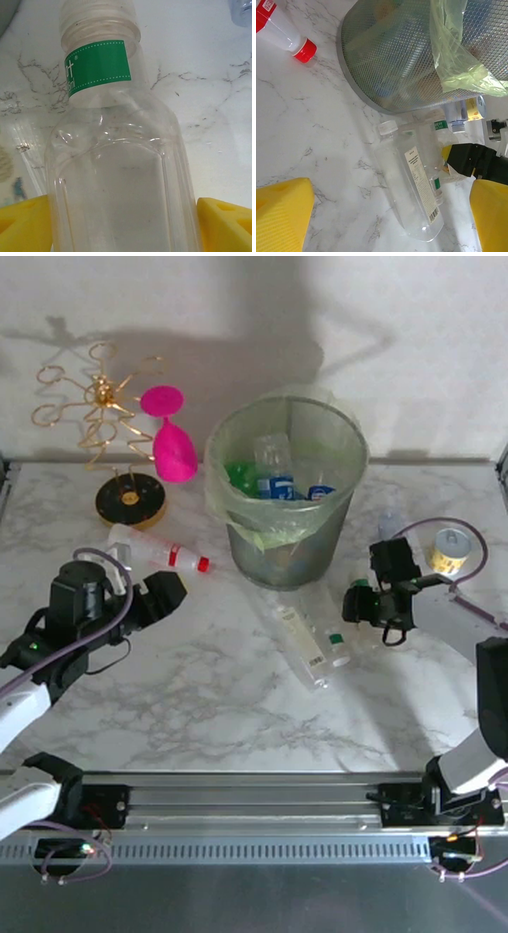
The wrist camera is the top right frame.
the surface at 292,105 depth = 26.8 cm
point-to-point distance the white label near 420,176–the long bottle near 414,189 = 2.5 cm
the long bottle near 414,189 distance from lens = 32.0 cm
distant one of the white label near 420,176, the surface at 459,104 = the surface at 459,104
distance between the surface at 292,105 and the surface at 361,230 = 20.1 cm
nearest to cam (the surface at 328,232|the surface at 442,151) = the surface at 328,232
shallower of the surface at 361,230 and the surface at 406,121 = the surface at 361,230
